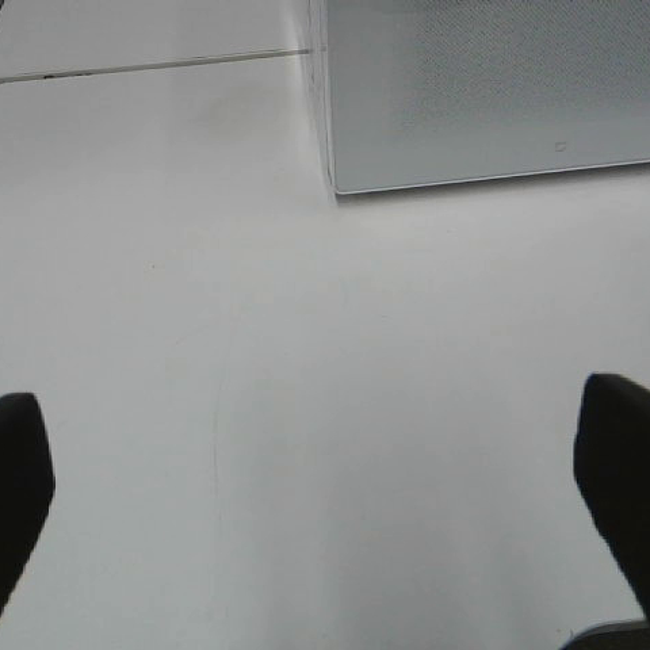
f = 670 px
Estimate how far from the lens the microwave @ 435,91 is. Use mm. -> 463 millimetres, roughly.
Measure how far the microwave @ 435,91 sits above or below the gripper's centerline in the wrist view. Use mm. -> Around 40 millimetres up, I think.
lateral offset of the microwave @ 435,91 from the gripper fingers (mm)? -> Around 89 millimetres right.
